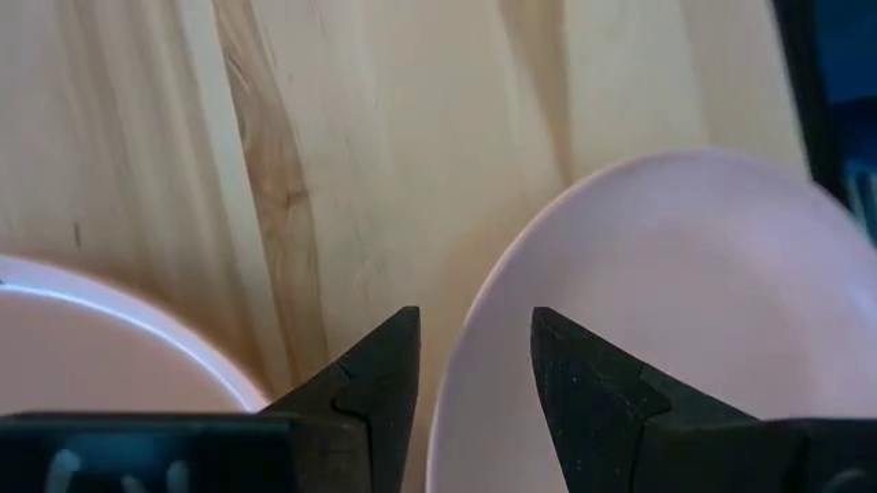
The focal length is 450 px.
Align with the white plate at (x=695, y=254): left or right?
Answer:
right
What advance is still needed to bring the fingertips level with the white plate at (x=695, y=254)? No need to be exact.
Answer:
58 mm
